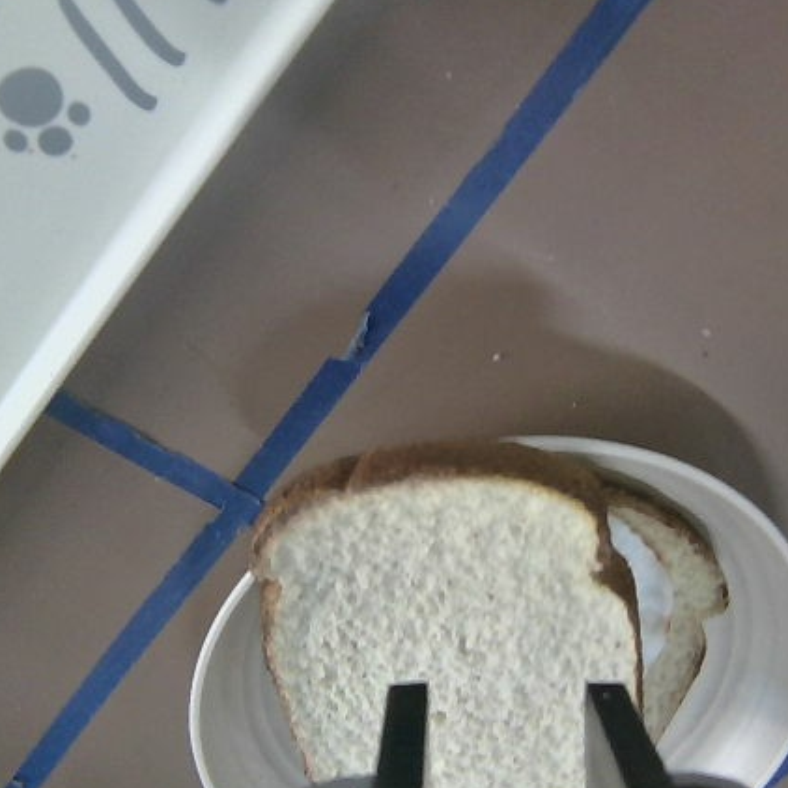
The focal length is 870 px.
[request] How far am I from the plate at (734, 727), measured at the fingertips? Roughly is fine.
[reply] 7 inches.
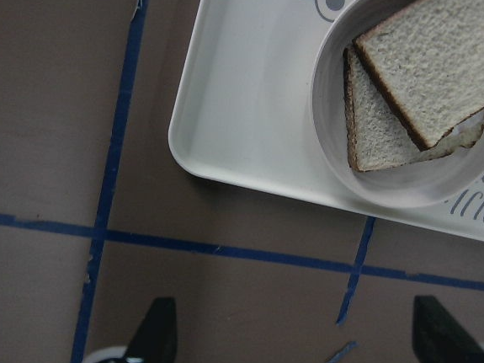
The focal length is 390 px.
[request] How far am I from the bread at (448, 54), measured at the fingertips? Roughly is fine.
[reply] 10 inches.
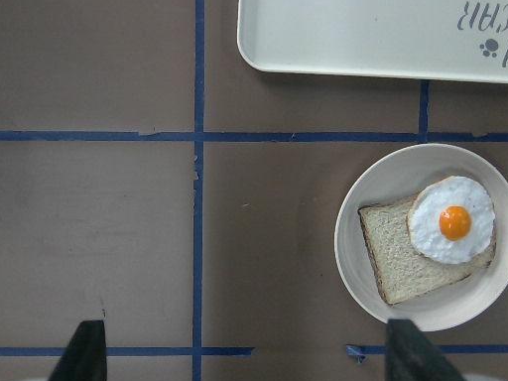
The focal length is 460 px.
[request] How far am I from the plate at (405, 172), measured at the fingertips? Roughly is fine.
[reply] 15 inches.
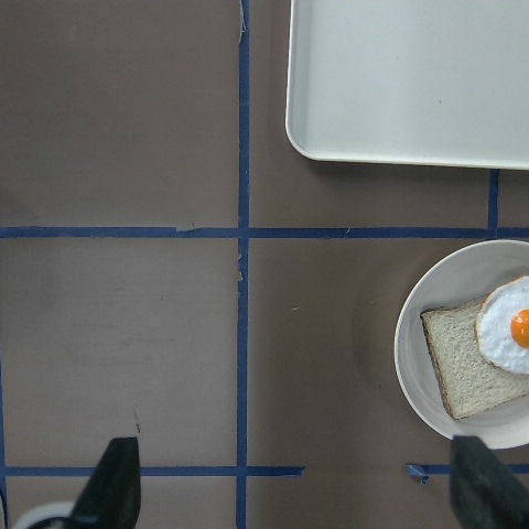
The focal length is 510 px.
[request] How far am I from the bread, measured at the fingertips? Roughly is fine.
[reply] 15 inches.
